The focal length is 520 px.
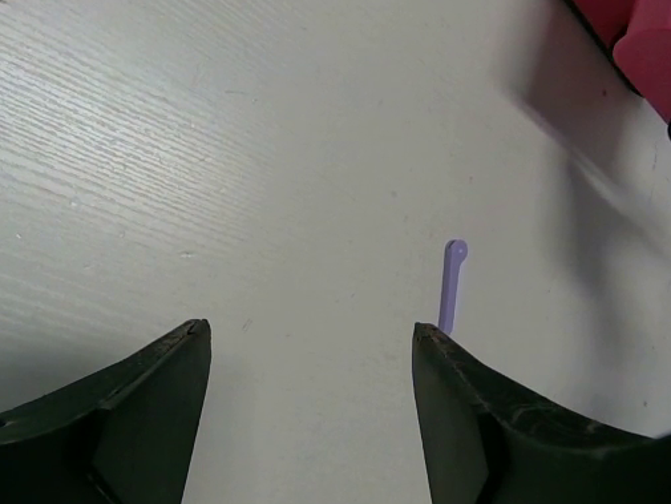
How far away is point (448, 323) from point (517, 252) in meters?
0.088

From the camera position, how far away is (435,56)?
0.336 meters

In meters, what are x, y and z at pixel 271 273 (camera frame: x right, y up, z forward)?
(-0.034, -0.011, 0.276)

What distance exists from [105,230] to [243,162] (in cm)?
7.5

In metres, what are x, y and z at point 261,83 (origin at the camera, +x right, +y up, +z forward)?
(-0.038, 0.085, 0.267)

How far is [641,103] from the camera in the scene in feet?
1.610

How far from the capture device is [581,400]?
0.459m

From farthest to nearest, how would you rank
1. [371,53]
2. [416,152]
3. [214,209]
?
[416,152] → [371,53] → [214,209]

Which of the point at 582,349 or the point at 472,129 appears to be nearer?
the point at 472,129

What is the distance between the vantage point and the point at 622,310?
0.493 metres

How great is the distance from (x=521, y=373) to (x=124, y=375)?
1.200ft

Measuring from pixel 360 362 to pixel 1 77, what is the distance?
0.744 ft

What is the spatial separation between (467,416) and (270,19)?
241 mm

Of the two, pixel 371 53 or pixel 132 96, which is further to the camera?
pixel 371 53

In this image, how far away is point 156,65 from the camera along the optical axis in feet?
0.778

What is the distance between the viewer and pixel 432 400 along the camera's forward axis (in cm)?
11.6

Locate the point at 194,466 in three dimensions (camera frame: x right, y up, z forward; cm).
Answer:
(-7.1, -10.7, 25.5)

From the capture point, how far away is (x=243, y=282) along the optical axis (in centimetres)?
26.6

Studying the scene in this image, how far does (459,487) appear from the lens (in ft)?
0.298

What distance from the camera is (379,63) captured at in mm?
311

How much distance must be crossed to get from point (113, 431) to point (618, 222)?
0.496 m

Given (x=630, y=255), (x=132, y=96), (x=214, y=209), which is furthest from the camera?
(x=630, y=255)

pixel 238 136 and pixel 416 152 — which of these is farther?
pixel 416 152
